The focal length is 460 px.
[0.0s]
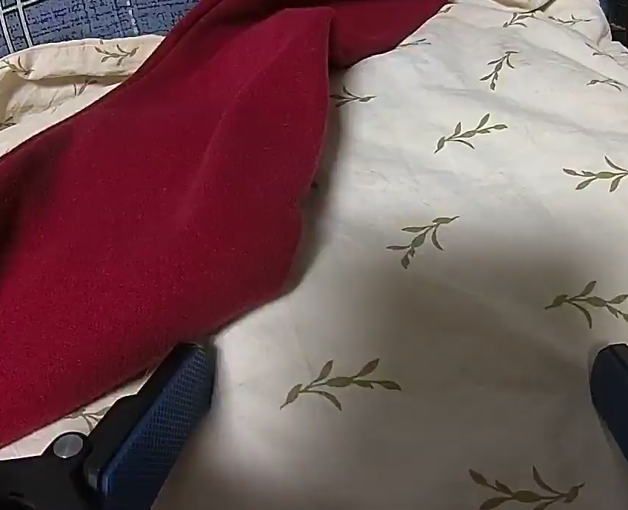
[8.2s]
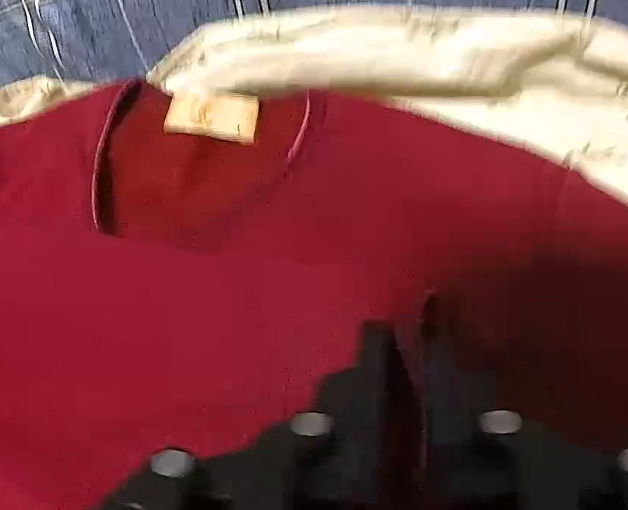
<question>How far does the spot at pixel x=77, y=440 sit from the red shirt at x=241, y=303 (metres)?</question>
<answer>0.077</answer>
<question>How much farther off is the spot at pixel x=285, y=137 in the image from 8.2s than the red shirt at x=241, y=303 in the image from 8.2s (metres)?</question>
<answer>0.041</answer>
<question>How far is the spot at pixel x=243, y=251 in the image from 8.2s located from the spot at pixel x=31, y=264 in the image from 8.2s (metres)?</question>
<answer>0.102</answer>
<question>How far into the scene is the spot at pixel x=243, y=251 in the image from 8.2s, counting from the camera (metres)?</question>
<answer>0.156</answer>
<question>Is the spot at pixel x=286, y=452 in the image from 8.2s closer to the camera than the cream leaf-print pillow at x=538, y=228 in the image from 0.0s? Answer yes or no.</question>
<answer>Yes.</answer>
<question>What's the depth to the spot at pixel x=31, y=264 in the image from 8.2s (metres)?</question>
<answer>0.172</answer>
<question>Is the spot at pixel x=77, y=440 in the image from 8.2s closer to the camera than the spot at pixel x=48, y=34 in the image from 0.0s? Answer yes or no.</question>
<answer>Yes.</answer>
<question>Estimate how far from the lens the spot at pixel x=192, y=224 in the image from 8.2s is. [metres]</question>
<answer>0.170</answer>
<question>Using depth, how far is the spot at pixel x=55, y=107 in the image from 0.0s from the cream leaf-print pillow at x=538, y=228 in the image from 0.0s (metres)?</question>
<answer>0.248</answer>
